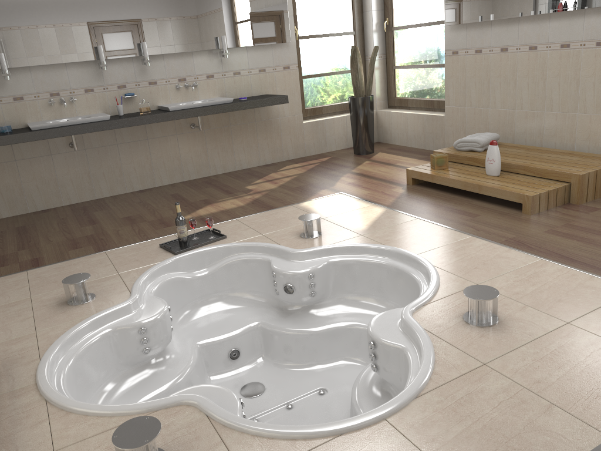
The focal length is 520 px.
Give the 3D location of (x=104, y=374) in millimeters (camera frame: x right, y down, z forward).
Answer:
(-1000, 763, 2659)

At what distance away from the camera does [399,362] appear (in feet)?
7.52

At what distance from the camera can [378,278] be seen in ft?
10.5

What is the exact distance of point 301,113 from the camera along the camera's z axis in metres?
6.08

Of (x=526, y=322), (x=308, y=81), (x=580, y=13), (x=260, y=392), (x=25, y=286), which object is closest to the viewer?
(x=526, y=322)

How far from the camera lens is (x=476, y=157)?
4359mm

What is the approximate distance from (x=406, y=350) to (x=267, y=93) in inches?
165

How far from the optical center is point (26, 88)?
4669 mm

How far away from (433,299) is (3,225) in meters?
3.86

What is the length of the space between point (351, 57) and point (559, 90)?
2.18 meters

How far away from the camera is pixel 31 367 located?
7.52 ft

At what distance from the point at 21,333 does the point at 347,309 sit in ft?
6.01

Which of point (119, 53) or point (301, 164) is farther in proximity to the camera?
point (301, 164)

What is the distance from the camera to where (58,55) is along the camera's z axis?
4658 mm

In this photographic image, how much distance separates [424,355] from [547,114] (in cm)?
331

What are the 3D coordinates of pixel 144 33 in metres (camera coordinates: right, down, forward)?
(-1.49, -1.83, 4.96)

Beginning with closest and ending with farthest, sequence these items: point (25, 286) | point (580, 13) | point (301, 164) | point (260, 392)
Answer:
point (260, 392) → point (25, 286) → point (580, 13) → point (301, 164)

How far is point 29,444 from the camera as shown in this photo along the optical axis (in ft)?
5.95

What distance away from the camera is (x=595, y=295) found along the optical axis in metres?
2.42

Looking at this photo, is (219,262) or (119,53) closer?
(219,262)

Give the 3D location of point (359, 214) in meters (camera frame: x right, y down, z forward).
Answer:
(0.44, -0.09, 3.92)

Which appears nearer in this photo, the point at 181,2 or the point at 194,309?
the point at 194,309

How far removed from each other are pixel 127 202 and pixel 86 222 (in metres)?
0.60
